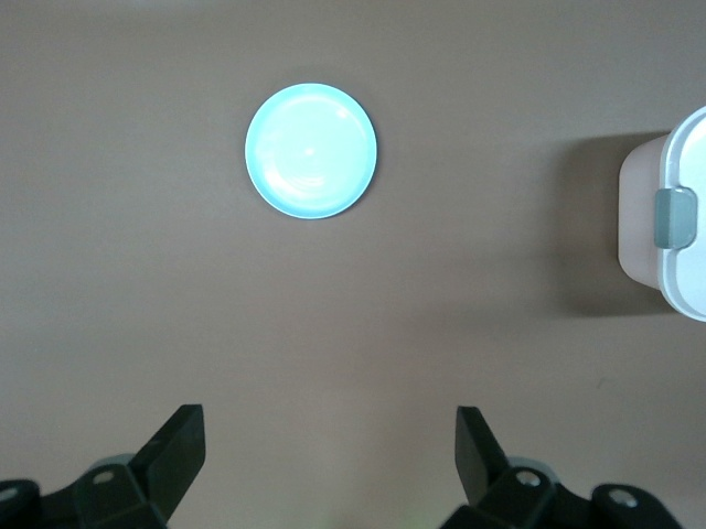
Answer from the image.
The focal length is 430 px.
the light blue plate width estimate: 7.3 inches
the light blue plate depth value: 23.8 inches
